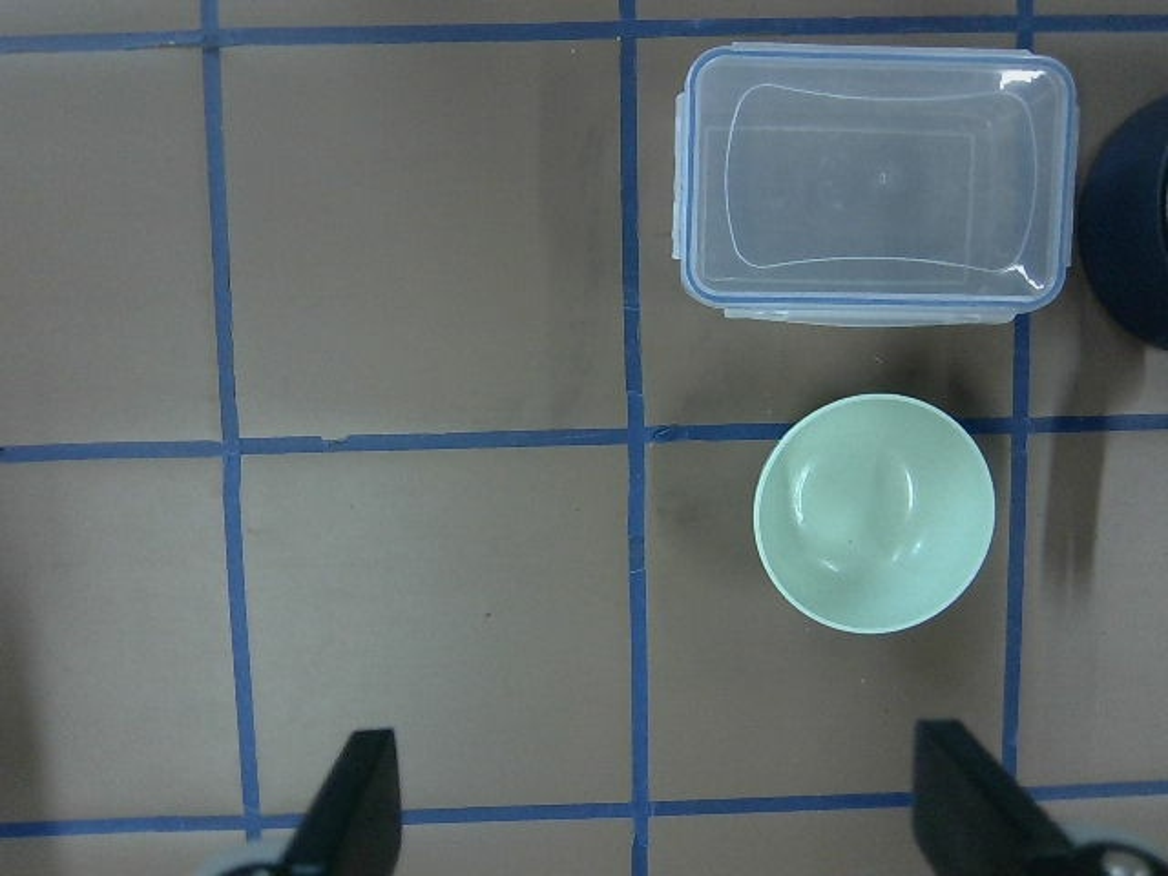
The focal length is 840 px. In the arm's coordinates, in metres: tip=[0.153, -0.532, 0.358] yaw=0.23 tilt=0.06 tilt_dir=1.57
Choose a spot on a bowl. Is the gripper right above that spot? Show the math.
Bowl: at (873, 497)
Where the gripper would land: (602, 513)
Error right in the image ≈ 0.168 m
Error up in the image ≈ 0.007 m
Image right, in the arm's axes = (cos(yaw), sin(yaw)) = (cos(0.23), sin(0.23)) = (0.974, 0.228)
Image up, in the arm's axes = (-sin(yaw), cos(yaw)) = (-0.228, 0.974)
Move = error right × image right + error up × image up = 0.168 × (0.974, 0.228) + 0.007 × (-0.228, 0.974) = (0.162, 0.045) m
Target = tip + move = (0.153, -0.532) + (0.162, 0.045) = (0.315, -0.487) m
Distance to move = √(0.162² + 0.045²) = 0.168 m
Lined up (within 0.02 m)? 0.168 ≥ 0.02, so no
